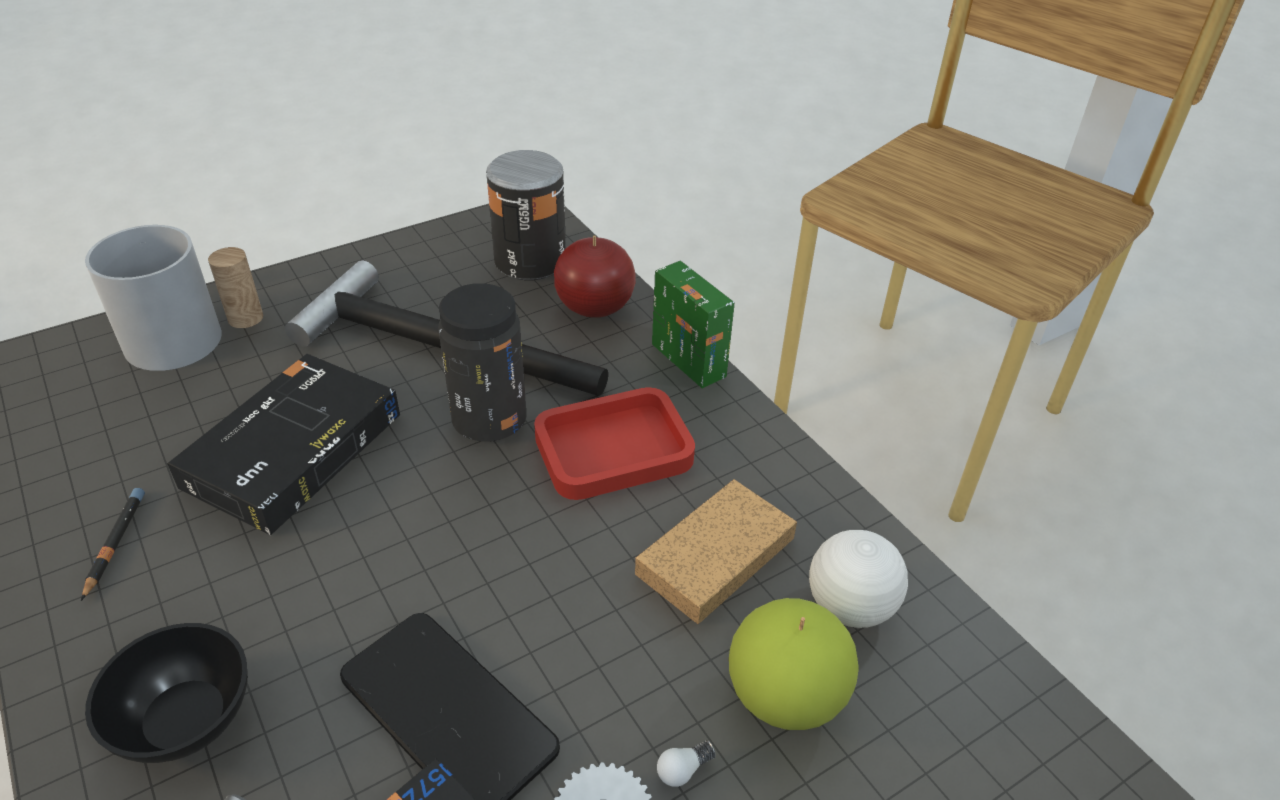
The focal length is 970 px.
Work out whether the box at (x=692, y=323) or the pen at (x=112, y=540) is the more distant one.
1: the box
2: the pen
1: the box
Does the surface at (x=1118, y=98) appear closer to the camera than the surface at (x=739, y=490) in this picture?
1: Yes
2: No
2: No
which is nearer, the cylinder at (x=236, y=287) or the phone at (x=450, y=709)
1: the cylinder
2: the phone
2: the phone
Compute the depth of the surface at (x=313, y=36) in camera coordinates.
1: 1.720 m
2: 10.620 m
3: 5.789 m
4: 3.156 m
4: 3.156 m
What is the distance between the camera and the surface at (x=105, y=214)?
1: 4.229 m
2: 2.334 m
2: 2.334 m
